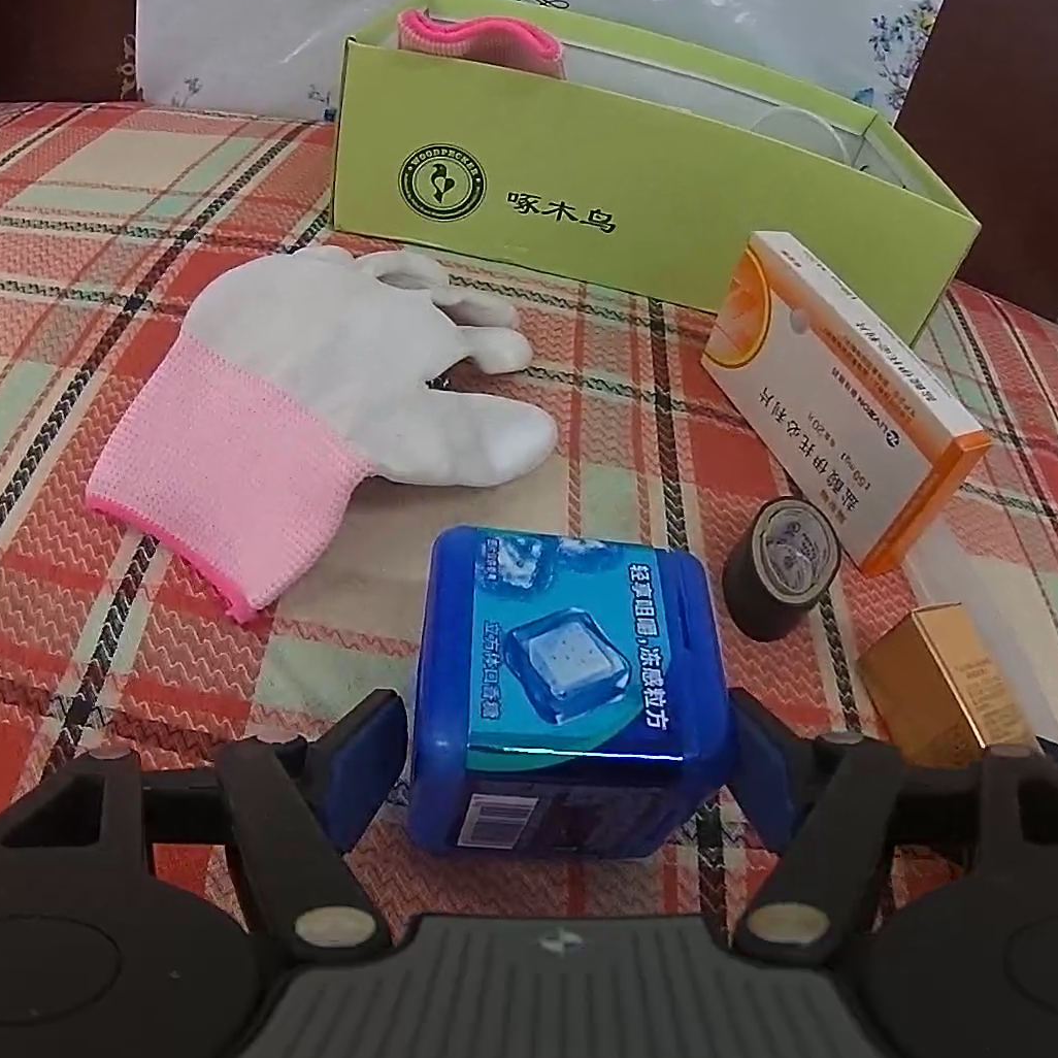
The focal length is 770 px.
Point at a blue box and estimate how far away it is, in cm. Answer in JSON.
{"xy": [572, 704], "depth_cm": 12.6}
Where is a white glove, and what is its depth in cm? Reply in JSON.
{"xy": [292, 388], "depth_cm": 19.3}
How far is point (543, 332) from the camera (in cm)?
29.3
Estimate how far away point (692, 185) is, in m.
0.286
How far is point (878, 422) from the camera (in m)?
0.229
